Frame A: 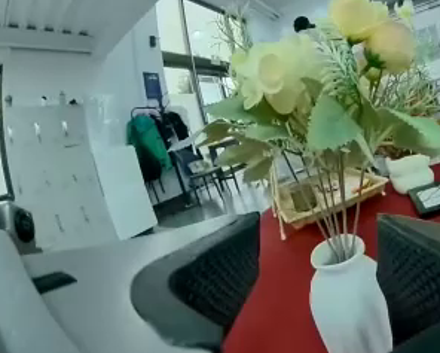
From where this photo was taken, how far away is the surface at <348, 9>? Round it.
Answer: around 9 centimeters
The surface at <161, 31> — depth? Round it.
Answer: around 401 centimeters
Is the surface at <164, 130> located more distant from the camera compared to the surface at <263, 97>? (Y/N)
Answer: Y
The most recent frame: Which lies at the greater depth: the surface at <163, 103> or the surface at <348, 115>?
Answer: the surface at <163, 103>
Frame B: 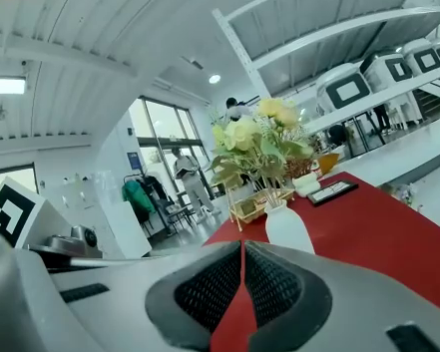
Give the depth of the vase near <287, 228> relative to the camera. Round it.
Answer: around 19 centimeters
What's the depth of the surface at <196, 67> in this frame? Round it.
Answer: around 442 centimeters
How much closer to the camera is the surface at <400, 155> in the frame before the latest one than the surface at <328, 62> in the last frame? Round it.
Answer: 39 centimeters
